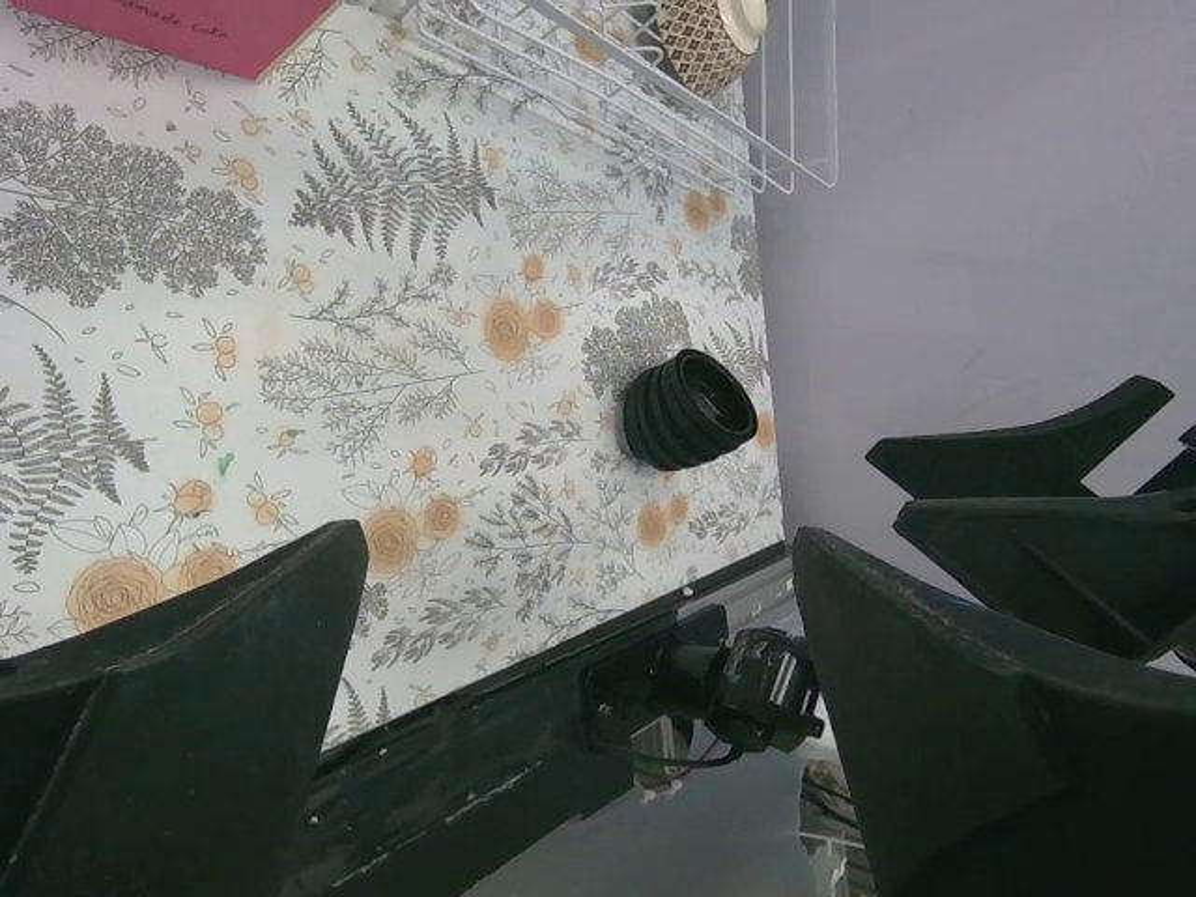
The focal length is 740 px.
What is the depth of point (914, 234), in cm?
72.0
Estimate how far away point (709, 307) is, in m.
0.712
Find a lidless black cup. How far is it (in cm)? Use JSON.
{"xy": [686, 410], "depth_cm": 57.5}
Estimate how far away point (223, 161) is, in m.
0.381
